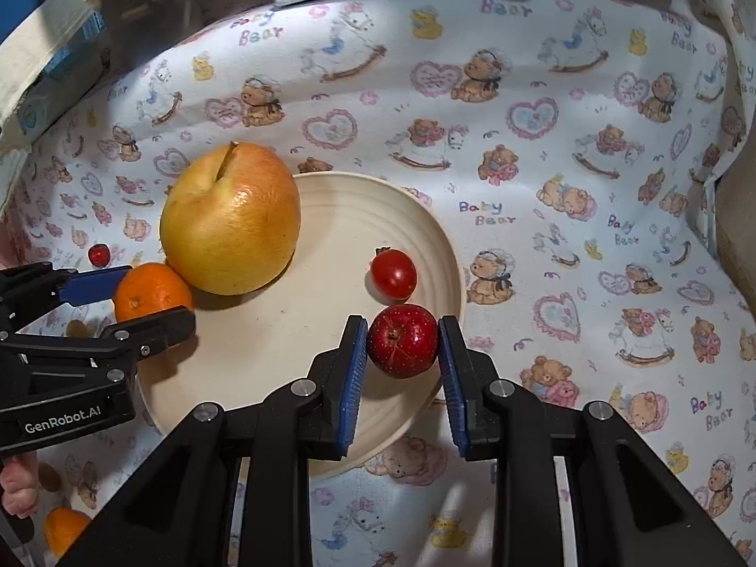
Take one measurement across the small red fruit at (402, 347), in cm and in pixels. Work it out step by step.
Physical size ≈ 2.6 cm
Opposite edges: (402, 304), (402, 378)
Size in pixels = 378 - 304 = 74 px
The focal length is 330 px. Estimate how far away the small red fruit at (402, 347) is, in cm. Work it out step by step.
Depth = focal length * physical size / size in pixels = 330 * 2.6 / 74 = 11.6 cm
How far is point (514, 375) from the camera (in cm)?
14.3
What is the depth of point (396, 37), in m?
0.147
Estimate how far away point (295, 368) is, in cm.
15.4
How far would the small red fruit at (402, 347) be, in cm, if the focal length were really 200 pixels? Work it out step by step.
Depth = focal length * physical size / size in pixels = 200 * 2.6 / 74 = 7.0 cm
